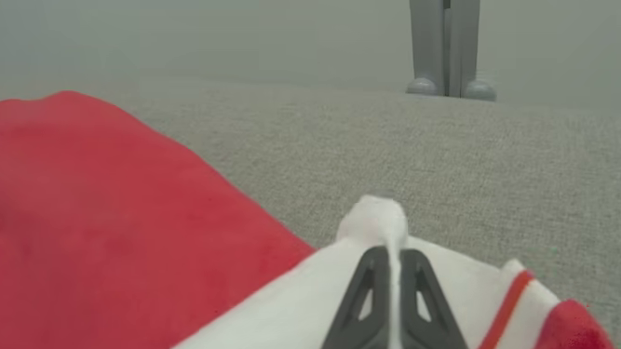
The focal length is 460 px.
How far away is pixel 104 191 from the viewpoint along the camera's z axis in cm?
18.8

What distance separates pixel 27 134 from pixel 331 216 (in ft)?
0.47

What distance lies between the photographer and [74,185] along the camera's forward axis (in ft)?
0.63

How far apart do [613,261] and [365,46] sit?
46.8 centimetres

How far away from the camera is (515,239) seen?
0.528 feet

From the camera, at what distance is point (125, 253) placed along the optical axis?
165 mm

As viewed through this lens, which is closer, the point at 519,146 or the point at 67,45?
the point at 519,146

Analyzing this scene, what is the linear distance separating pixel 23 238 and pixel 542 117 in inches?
9.77

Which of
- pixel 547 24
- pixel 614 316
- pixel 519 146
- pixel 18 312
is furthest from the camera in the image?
pixel 547 24

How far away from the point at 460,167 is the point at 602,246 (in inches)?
2.89

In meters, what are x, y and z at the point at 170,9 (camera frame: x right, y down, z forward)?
(-0.182, -0.217, 0.660)

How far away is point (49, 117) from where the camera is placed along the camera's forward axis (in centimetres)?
23.6

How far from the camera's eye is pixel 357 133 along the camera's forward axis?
0.830 ft

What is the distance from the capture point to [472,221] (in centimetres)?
17.4

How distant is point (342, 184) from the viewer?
0.21m

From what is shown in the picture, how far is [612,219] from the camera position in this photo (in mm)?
160

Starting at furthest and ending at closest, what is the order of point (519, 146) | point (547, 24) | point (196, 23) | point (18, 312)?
point (196, 23) > point (547, 24) > point (519, 146) > point (18, 312)

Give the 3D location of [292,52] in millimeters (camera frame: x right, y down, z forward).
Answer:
(-21, -156, 619)

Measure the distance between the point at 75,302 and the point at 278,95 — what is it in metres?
0.20

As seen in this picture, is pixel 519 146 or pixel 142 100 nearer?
pixel 519 146

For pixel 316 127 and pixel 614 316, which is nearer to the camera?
pixel 614 316

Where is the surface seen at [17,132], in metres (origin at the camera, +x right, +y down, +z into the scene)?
(-0.132, -0.018, 0.228)

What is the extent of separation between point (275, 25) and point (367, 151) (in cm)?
41.7
